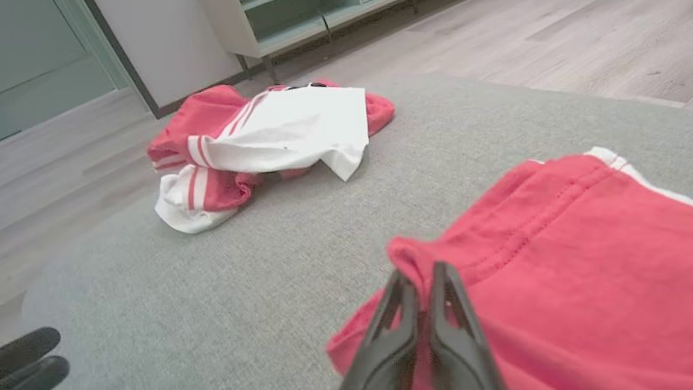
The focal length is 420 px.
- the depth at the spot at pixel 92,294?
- 34.2 cm
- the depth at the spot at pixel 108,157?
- 187.0 cm
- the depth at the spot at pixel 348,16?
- 201.7 cm
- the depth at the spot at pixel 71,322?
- 32.6 cm
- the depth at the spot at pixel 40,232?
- 147.2 cm
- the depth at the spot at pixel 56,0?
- 269.1 cm
